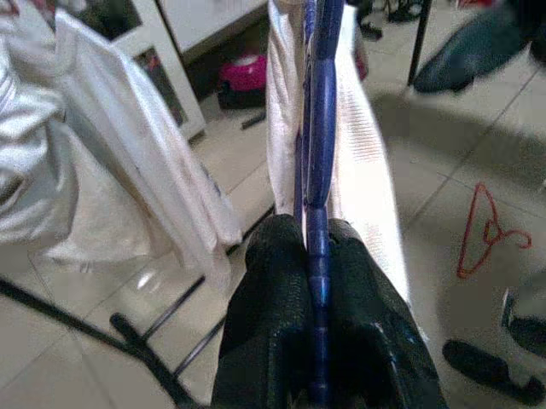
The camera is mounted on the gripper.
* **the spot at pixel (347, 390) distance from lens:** 2.4 inches
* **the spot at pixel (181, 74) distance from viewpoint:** 46.1 inches
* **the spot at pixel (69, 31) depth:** 13.9 inches
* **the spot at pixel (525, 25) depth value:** 6.3 inches
